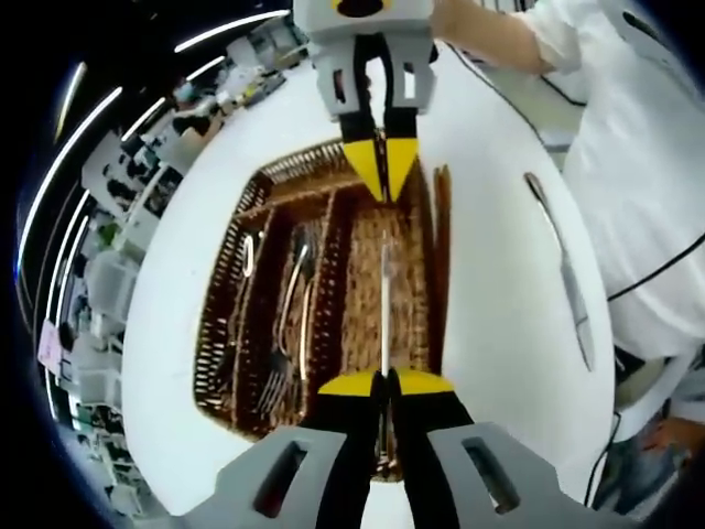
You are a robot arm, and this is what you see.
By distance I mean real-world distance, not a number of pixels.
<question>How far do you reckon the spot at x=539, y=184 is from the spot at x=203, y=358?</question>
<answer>18.2 inches</answer>
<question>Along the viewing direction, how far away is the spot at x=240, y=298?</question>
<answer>10.6 inches</answer>
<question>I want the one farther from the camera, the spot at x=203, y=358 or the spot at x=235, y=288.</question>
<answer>the spot at x=235, y=288</answer>
